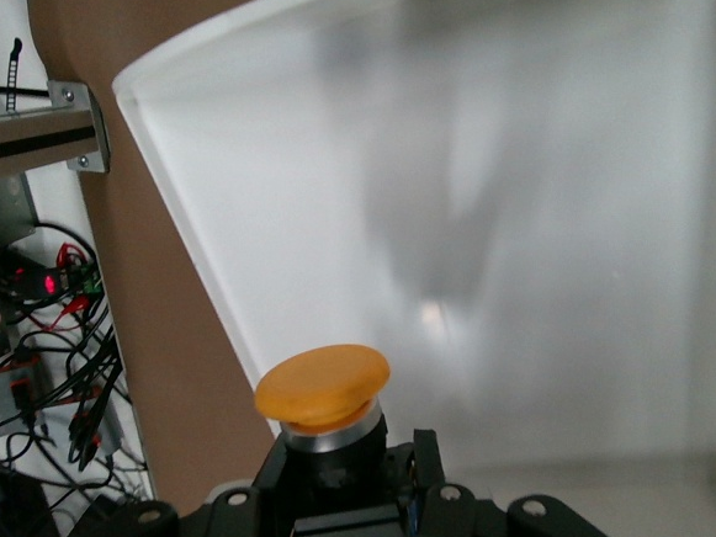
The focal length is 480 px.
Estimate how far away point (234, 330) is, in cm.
25.3
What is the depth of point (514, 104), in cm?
18.2
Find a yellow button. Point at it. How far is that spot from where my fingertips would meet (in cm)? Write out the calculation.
Where the fingertips would meet: at (355, 455), depth ≈ 16.4 cm
Yellow button: at (323, 384), depth ≈ 12.8 cm
Forward = object depth - fingertip depth = 12.8 - 16.4 = -3.6 cm
Right of the fingertips ≈ -0.6 cm
Down from the fingertips ≈ -3.2 cm
Straight-line distance = sqrt(forward^2 + right^2 + down^2) = sqrt((-3.6)^2 + (-0.6)^2 + (-3.2)^2) = 4.9 cm
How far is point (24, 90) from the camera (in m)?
0.445
